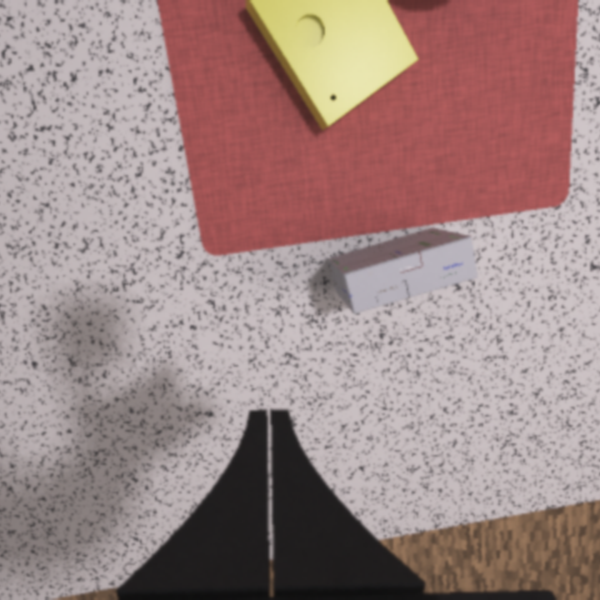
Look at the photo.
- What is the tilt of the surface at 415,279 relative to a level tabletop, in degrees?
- 0°
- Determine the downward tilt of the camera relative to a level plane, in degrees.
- 73°
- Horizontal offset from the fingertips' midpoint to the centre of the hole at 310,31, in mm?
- 162 mm
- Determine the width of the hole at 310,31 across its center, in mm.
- 18 mm
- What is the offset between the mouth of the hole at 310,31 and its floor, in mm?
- 5 mm
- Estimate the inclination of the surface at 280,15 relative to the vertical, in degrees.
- 90°
